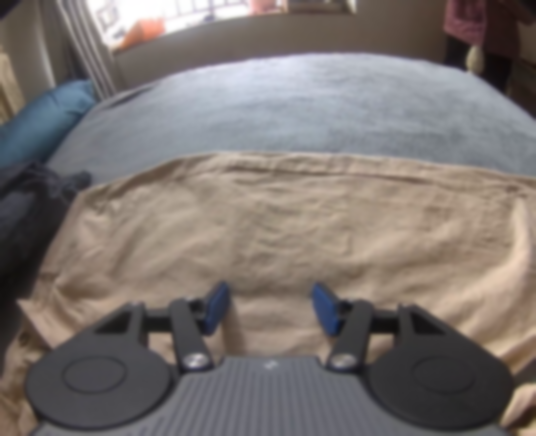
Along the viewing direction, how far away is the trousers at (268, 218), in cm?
Approximately 19 cm
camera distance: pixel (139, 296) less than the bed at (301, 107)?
Yes
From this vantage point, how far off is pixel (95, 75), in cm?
Approximately 87 cm
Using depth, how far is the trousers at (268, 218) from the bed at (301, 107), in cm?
Approximately 21 cm
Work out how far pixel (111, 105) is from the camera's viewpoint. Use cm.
Approximately 54 cm
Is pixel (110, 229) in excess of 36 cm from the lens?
No
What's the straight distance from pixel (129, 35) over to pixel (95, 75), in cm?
Approximately 34 cm
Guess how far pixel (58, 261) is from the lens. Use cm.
Approximately 20 cm
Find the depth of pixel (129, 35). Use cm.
Approximately 93 cm
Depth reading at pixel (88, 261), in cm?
Approximately 18 cm
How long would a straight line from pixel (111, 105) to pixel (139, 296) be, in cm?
Approximately 64 cm
